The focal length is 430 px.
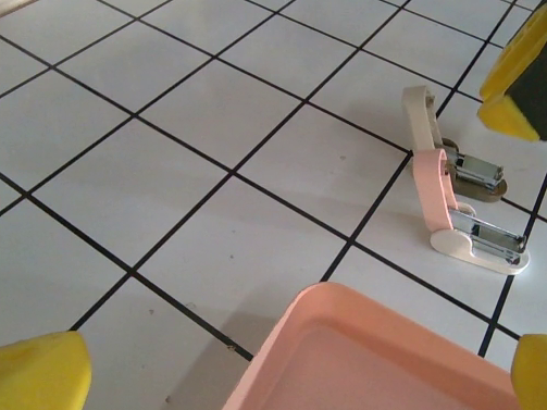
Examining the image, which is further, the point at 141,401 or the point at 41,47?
the point at 41,47

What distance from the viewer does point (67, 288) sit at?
0.861 ft

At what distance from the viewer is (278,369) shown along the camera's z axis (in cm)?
23.3

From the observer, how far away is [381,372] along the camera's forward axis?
235 millimetres

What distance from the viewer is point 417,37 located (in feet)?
1.423

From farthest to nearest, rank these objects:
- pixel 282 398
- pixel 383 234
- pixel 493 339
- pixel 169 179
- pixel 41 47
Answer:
1. pixel 41 47
2. pixel 169 179
3. pixel 383 234
4. pixel 493 339
5. pixel 282 398

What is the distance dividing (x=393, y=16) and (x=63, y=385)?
475mm

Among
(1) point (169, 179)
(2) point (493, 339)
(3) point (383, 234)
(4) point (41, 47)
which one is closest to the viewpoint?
(2) point (493, 339)

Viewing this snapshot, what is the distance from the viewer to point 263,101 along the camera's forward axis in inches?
14.43

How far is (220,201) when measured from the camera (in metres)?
0.304

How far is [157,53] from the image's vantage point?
1.309 feet

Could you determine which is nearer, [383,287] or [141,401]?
[141,401]

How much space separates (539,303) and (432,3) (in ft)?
1.188

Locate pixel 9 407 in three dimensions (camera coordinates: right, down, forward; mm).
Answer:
(-43, 33, 72)

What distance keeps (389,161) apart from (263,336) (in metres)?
0.168

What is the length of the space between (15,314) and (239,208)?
146mm

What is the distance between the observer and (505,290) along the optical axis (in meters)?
0.269

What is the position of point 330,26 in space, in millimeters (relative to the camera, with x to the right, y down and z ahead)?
(59, -185, 439)

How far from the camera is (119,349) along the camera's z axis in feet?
0.795

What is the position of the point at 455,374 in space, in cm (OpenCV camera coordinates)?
(9.4, 8.7, 21.7)

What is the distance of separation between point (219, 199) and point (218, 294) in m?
0.071

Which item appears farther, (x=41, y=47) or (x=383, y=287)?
(x=41, y=47)

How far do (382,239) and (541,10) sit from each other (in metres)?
0.166
